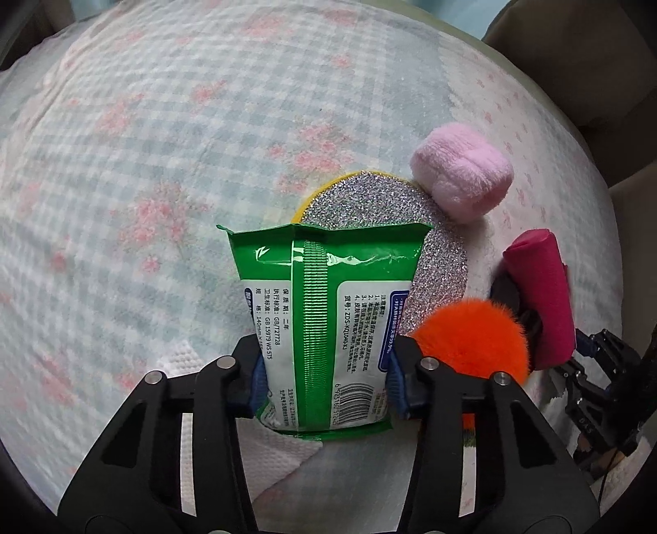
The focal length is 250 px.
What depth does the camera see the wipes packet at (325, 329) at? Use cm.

8.5 centimeters

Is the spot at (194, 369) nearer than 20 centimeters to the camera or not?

yes

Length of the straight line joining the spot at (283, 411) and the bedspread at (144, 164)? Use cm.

16.1 centimeters

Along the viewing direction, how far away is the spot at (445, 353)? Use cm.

9.3 centimeters

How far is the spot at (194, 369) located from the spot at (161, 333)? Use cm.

2.7 centimeters

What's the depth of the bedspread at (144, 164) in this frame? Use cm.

12.4 centimeters

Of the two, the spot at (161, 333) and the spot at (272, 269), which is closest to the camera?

the spot at (272, 269)

